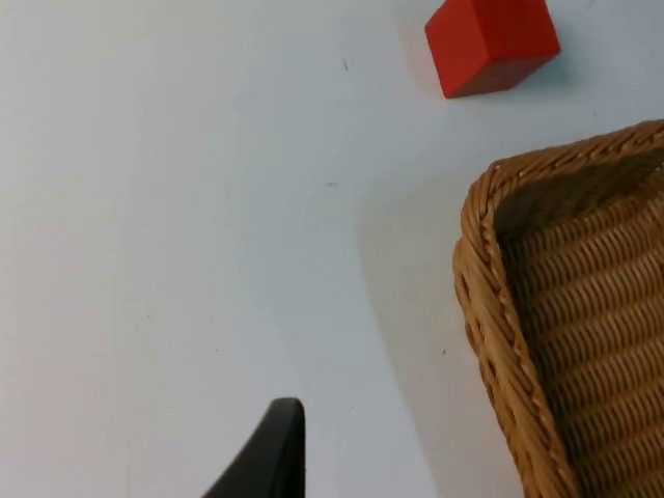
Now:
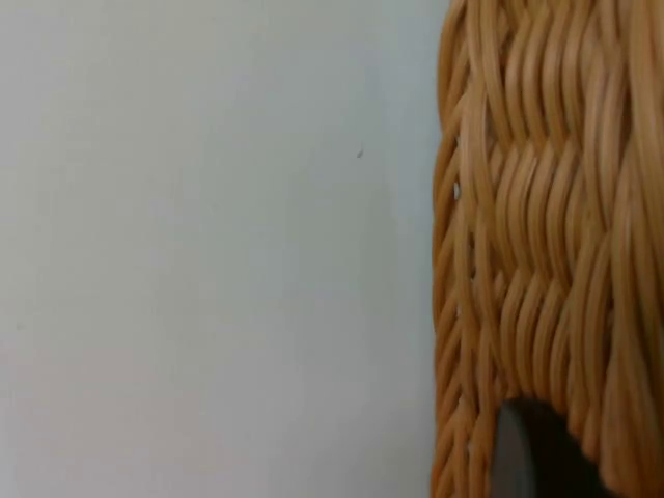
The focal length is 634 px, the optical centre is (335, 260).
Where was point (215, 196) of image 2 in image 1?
[365, 396]
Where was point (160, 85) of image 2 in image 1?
[323, 335]
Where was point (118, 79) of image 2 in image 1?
[300, 338]
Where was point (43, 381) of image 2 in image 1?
out of view
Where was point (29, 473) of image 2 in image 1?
out of view
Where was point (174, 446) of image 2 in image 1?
out of view
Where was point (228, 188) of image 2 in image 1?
[373, 389]
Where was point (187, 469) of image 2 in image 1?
out of view
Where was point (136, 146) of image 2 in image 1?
[314, 375]
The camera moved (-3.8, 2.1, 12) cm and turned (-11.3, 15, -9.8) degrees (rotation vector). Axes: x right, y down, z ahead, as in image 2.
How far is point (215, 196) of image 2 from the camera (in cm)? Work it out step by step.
Same point in image 1: (365, 396)
Lens distortion: small
Corrected for the turn = (365, 396) rotated by (11.3, -15, 9.8) degrees = (185, 259)
Parallax in y = 259 - 196 = 63 px
Pixels from centre = 259 - 260 = -1 px
Depth = (focal length * move down - pixels from centre * move ahead) / parallax = (634 * 2.1 - (-1) * 12) / 63 = (1331.4 - (-12)) / 63 = 1343.4 / 63 = 21.3 cm
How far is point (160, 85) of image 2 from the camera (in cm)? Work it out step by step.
Same point in image 1: (323, 335)
Lens distortion: small
Corrected for the turn = (323, 335) rotated by (11.3, -15, 9.8) degrees = (150, 192)
Parallax in y = 192 - 85 = 107 px
Pixels from centre = 192 - 260 = -68 px
Depth = (focal length * move down - pixels from centre * move ahead) / parallax = (634 * 2.1 - (-68) * 12) / 107 = (1331.4 - (-816)) / 107 = 2147.4 / 107 = 20.1 cm
